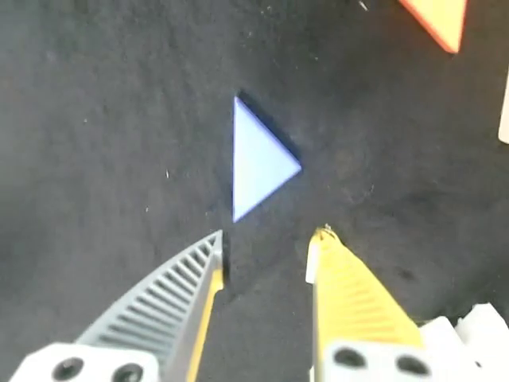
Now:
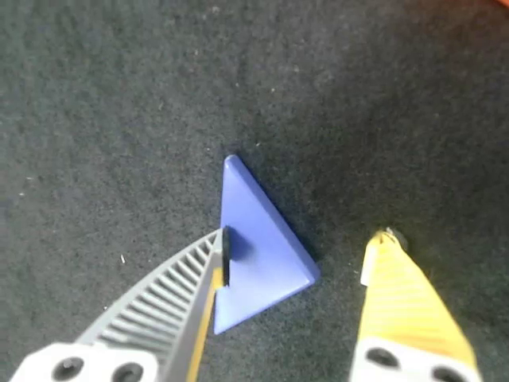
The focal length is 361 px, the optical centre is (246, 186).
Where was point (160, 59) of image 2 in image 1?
[222, 32]
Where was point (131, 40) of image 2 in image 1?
[202, 14]
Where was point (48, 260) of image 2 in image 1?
[102, 173]
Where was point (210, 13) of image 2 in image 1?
[264, 6]
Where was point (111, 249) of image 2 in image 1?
[160, 167]
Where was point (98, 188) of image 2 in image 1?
[156, 120]
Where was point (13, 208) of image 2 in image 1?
[75, 131]
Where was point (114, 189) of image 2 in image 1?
[170, 122]
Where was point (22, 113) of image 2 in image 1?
[97, 56]
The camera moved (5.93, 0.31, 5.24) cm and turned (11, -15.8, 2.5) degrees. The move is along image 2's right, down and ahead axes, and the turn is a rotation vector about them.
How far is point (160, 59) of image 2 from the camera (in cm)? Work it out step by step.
Match in image 1: (222, 32)
Lens distortion: small
With the camera's turn undone = (222, 32) rotated by (-11, 15.8, -2.5) degrees = (316, 106)
Disparity in x = 316 - 160 = 156 px
Pixels from centre = 316 - 246 = 70 px
Depth = (focal length × move right - pixels from centre × move ahead) / disparity = (361 × 5.93 - 70 × 5.24) / 156 = (2140.73 - 366.8) / 156 = 1773.93 / 156 = 11.4 cm
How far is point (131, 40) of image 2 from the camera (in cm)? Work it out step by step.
Match in image 1: (202, 14)
Lens distortion: small
With the camera's turn undone = (202, 14) rotated by (-11, 15.8, -2.5) degrees = (297, 93)
Disparity in x = 297 - 131 = 166 px
Pixels from centre = 297 - 246 = 51 px
Depth = (focal length × move right - pixels from centre × move ahead) / disparity = (361 × 5.93 - 51 × 5.24) / 166 = (2140.73 - 267.24) / 166 = 1873.49 / 166 = 11.3 cm
